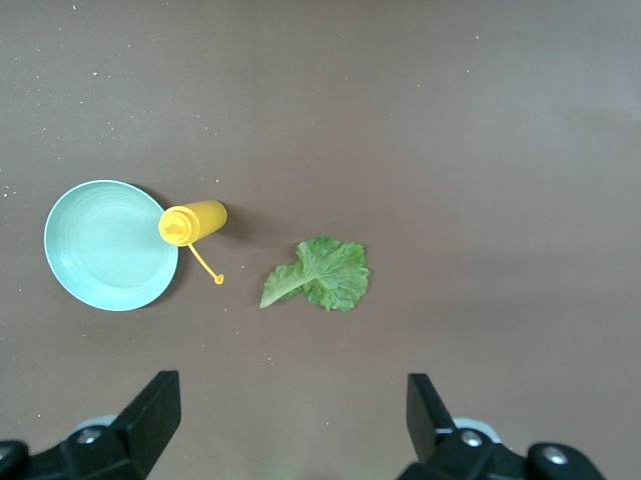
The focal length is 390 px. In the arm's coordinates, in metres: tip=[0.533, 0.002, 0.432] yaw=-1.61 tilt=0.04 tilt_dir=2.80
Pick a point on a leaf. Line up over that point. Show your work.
Leaf: pixel (331, 272)
Going straight down, the gripper lands at: (316, 238)
Offset right in the picture ≈ 0.021 m
Offset up in the picture ≈ -0.051 m
Picture right, in the arm's axes = (cos(yaw), sin(yaw)) = (cos(-1.61), sin(-1.61)) = (-0.039, -0.999)
Picture up, in the arm's axes = (-sin(yaw), cos(yaw)) = (0.999, -0.039)
Move = offset right · picture right + offset up · picture up = 0.021 · (-0.039, -0.999) + (-0.051) · (0.999, -0.039) = (-0.052, -0.019) m
Goal = tip + move = (0.533, 0.002) + (-0.052, -0.019) = (0.481, -0.017) m
Distance to move = √((-0.052)² + (-0.019)²) = 0.055 m
Lined up before moving (within 0.02 m)? 0.055 ≥ 0.02, so no
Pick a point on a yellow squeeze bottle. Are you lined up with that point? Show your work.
Yellow squeeze bottle: pixel (183, 224)
Going straight down, the gripper lands at: (316, 238)
Offset right in the picture ≈ -0.147 m
Offset up in the picture ≈ 0.038 m
Picture right, in the arm's axes = (cos(yaw), sin(yaw)) = (cos(-1.61), sin(-1.61)) = (-0.039, -0.999)
Picture up, in the arm's axes = (-sin(yaw), cos(yaw)) = (0.999, -0.039)
Move = offset right · picture right + offset up · picture up = -0.147 · (-0.039, -0.999) + 0.038 · (0.999, -0.039) = (0.044, 0.145) m
Goal = tip + move = (0.533, 0.002) + (0.044, 0.145) = (0.577, 0.147) m
Distance to move = √(0.044² + 0.145²) = 0.152 m
Lined up (within 0.02 m)? 0.152 ≥ 0.02, so no
